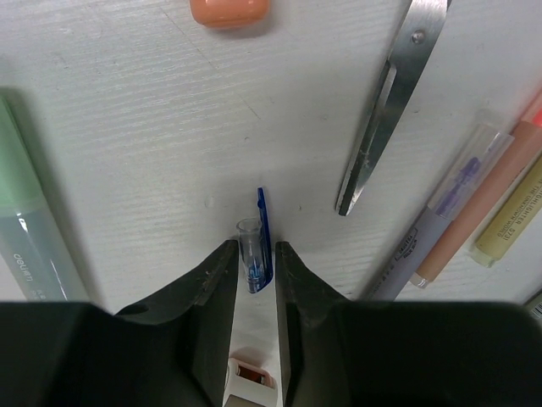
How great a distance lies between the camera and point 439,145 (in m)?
0.131

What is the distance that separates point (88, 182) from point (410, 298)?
0.159 metres

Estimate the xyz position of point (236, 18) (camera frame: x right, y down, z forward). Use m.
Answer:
(-0.009, -0.056, 0.096)

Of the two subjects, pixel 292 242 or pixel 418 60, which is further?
pixel 292 242

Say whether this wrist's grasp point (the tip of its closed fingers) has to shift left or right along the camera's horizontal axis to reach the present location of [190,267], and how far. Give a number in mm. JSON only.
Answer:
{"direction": "left", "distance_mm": 30}

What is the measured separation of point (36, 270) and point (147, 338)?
0.381 feet

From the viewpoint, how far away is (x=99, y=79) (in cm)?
11.6

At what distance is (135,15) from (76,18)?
19mm

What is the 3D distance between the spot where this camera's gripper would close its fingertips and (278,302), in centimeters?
2.9

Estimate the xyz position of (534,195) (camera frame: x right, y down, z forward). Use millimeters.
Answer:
(110, -5, 135)

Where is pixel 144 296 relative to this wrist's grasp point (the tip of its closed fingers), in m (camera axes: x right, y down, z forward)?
(-0.054, 0.026, 0.010)

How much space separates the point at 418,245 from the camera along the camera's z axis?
0.465 feet

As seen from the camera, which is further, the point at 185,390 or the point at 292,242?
the point at 292,242

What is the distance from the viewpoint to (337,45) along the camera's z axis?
0.114 meters

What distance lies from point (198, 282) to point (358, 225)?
0.264 feet

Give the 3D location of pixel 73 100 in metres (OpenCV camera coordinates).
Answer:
(-0.071, -0.039, 0.119)

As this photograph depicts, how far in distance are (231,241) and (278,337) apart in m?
0.066

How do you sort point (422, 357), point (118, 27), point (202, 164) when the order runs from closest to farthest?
point (422, 357) → point (118, 27) → point (202, 164)

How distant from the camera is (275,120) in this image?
0.409 ft

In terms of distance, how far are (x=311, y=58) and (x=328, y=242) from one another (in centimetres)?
7.7

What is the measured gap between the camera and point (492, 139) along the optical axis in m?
0.127

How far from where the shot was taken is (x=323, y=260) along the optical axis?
0.154m

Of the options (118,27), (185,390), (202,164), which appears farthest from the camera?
(202,164)

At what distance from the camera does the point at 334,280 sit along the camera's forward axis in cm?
16.0

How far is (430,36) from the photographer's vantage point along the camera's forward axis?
11.1 centimetres

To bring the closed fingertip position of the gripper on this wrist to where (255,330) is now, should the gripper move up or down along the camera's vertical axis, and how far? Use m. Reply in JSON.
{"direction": "down", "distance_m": 0.046}

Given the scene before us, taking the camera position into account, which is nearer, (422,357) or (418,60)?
(422,357)
